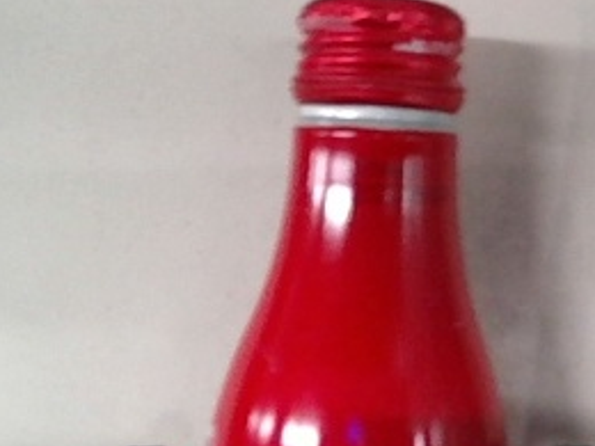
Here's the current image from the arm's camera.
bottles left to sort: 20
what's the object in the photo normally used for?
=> holding a drink
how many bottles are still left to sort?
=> 20 bottles
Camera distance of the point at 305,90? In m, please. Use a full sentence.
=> From the lens, the point at 305,90 is about 0.145 metres away.
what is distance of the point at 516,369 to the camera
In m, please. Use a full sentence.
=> The camera is separated from the point at 516,369 by 0.173 metres.
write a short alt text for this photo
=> the upper part of a shiny bottle with a screw cap against a plain pale background.
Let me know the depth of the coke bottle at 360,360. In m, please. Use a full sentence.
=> The coke bottle at 360,360 is at a depth of 0.136 metres.
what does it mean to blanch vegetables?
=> boil briefly, then cool in ice water
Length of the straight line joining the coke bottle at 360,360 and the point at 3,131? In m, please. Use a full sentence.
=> The coke bottle at 360,360 and the point at 3,131 are 0.110 metres apart.
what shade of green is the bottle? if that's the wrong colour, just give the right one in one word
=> red
